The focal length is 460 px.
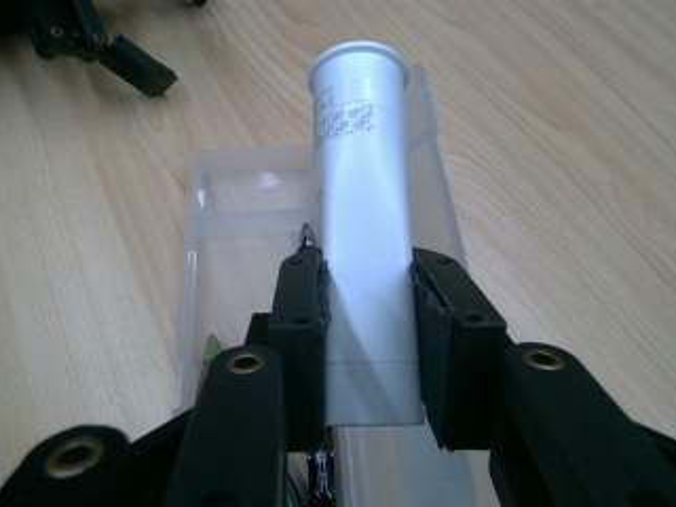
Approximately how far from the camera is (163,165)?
0.267 m

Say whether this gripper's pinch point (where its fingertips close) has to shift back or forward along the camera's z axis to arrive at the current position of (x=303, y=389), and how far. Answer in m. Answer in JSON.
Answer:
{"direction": "back", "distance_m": 0.039}

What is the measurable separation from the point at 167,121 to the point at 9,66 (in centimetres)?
12.2

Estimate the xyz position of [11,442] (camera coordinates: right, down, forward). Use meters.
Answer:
(-0.143, 0.083, 0.196)

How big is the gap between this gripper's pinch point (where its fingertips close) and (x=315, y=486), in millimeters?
121

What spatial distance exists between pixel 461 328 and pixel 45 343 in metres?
0.218

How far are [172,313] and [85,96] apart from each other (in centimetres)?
16.6

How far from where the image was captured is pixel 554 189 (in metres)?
0.274

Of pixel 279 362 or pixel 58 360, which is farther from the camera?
pixel 58 360

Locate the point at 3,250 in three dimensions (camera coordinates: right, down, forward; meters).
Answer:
(-0.177, -0.002, 0.237)

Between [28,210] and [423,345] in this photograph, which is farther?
[28,210]

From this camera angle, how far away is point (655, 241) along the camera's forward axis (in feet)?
0.855

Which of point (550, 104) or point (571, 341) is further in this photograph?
point (550, 104)

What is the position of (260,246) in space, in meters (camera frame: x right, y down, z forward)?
(-0.041, -0.004, 0.247)

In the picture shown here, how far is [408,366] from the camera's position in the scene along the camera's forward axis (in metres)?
0.088

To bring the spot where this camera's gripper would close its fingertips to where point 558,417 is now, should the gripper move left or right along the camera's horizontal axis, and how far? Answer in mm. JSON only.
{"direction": "right", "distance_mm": 21}

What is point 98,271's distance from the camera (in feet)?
0.769

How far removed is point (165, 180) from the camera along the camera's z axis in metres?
0.263

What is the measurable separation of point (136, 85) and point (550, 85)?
271 mm

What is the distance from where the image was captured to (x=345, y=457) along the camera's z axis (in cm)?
20.1

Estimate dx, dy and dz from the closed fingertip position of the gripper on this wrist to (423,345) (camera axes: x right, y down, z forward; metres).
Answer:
(0.010, 0.011, -0.027)

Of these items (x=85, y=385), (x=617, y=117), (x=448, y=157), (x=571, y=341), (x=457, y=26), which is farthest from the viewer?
(x=457, y=26)

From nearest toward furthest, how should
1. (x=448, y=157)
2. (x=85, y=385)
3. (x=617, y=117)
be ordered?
(x=85, y=385) < (x=448, y=157) < (x=617, y=117)

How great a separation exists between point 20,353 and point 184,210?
0.106 metres

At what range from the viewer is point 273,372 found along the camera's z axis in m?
0.065

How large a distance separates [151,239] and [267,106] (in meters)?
0.114

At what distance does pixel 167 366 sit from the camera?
0.215 m
